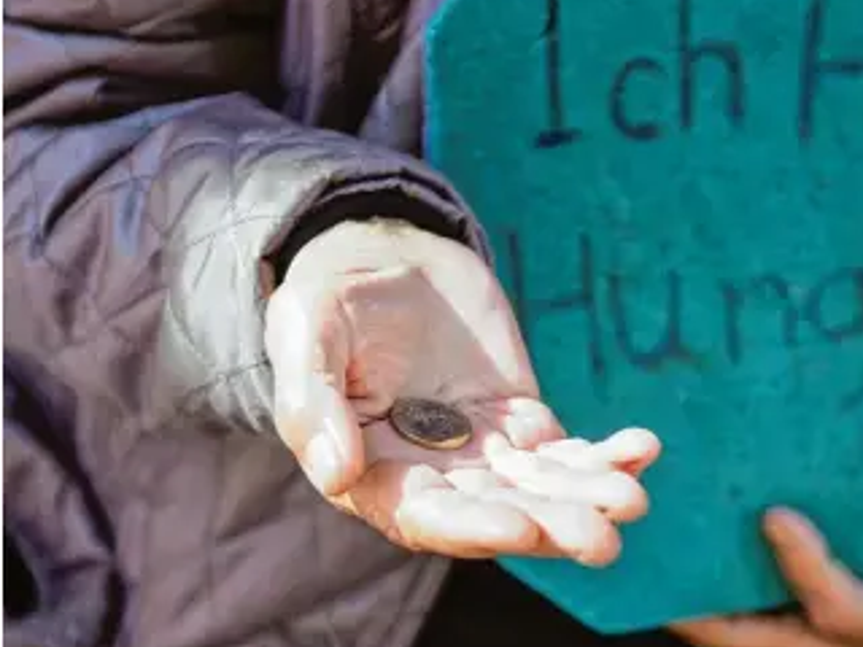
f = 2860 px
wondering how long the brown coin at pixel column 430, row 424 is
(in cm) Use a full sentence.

The span of the brown coin at pixel column 430, row 424 along its longest direction is 2.6 cm.

